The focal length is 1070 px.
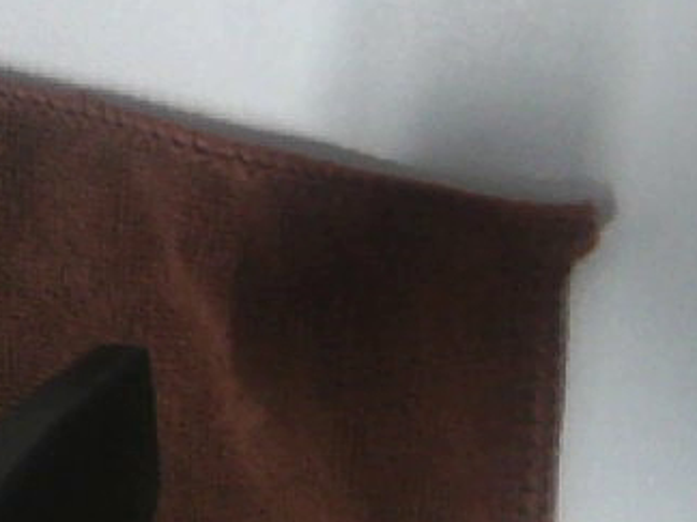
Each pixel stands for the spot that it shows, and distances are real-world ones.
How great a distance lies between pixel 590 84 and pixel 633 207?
0.046 ft

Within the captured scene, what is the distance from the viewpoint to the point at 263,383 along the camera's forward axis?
0.470 feet

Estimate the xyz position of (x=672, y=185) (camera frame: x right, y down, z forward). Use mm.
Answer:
(34, -8, 109)

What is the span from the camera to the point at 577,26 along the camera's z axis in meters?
0.109

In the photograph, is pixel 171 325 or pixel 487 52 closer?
pixel 487 52

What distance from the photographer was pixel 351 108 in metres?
0.123

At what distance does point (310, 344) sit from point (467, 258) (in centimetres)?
2.5

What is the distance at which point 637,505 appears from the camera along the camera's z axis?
12.5 cm

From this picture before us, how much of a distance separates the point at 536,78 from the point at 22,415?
0.059m

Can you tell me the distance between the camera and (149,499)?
0.422 feet

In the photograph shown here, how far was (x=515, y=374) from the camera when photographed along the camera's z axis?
0.127 meters

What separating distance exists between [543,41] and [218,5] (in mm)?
39

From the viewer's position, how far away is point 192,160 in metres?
0.135

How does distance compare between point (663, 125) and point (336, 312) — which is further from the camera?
point (336, 312)

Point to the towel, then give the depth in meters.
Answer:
[209,374], 0.145 meters

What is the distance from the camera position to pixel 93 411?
4.28 inches

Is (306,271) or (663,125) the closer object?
(663,125)

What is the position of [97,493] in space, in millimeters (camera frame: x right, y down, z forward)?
(-24, 22, 112)
